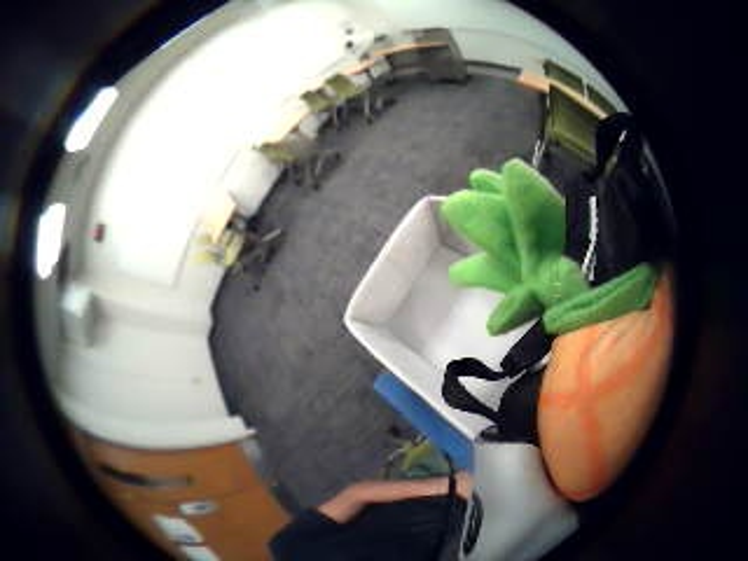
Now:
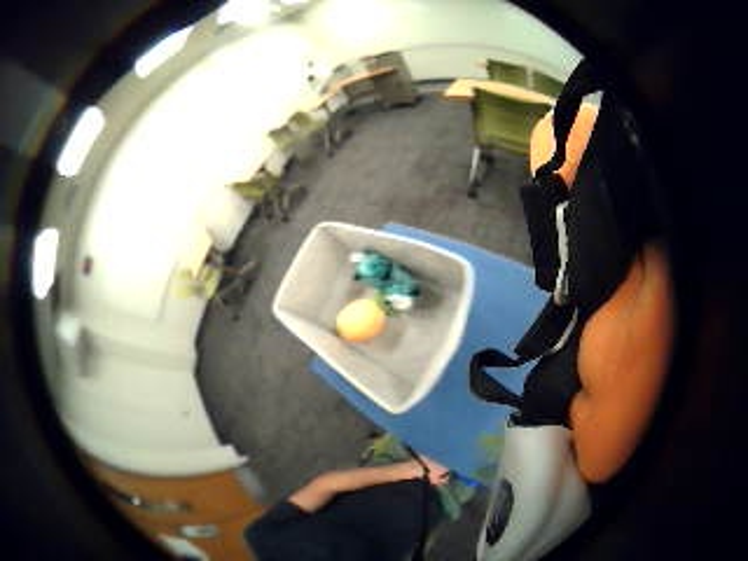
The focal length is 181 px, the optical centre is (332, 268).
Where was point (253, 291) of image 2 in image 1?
[276, 260]
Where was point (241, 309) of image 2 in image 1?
[262, 279]
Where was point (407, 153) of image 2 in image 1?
[458, 131]
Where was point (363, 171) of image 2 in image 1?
[407, 144]
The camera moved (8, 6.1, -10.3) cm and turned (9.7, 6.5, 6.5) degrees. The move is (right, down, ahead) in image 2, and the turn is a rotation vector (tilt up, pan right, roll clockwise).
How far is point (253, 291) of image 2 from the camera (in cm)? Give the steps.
In image 1: (276, 260)
Lens distortion: small
Without the rotation = (276, 260) rotated by (-9.7, -6.5, -6.5) degrees = (253, 299)
Disparity in y = 299 - 291 = 8 px, too small to triangulate
Estimated depth: about 197.3 cm
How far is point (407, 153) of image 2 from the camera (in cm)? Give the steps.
In image 1: (458, 131)
Lens distortion: too large to triangulate
Estimated depth: about 164.8 cm
